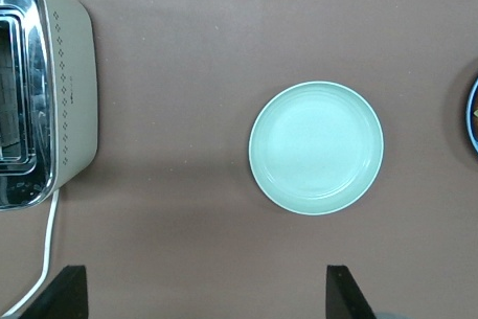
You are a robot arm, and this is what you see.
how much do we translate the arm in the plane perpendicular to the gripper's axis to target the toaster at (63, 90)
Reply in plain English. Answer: 17.5 cm to the left and 7.1 cm up to line up with the toaster at (63, 90).
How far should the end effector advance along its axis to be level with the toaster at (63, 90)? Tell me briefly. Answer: About 28.0 cm along the axis.
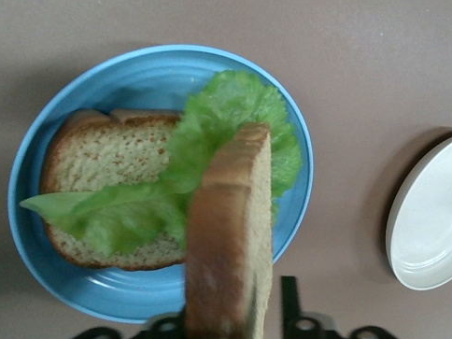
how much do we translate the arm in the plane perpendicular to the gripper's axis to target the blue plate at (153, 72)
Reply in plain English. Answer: 6.0 cm to the left and 11.0 cm up to line up with the blue plate at (153, 72).
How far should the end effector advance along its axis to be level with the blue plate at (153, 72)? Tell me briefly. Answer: About 6.3 cm along the axis.
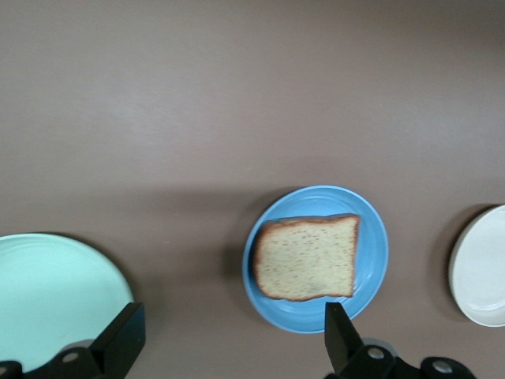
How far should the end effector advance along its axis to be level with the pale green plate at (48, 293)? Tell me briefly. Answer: About 17.2 cm along the axis.
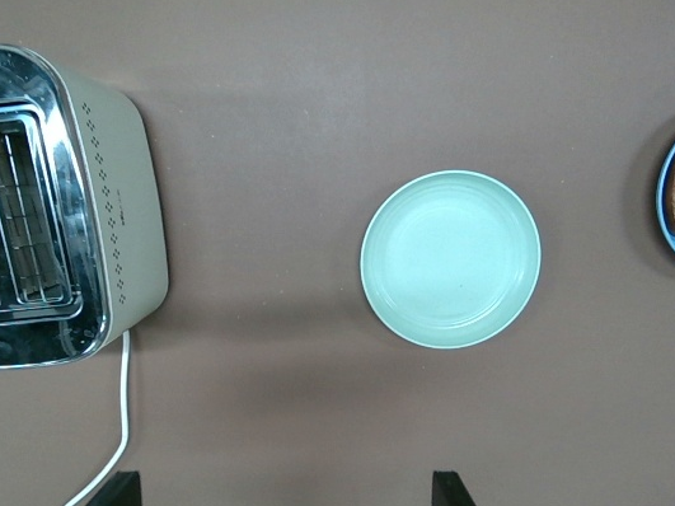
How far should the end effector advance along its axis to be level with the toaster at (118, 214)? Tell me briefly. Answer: About 27.6 cm along the axis.
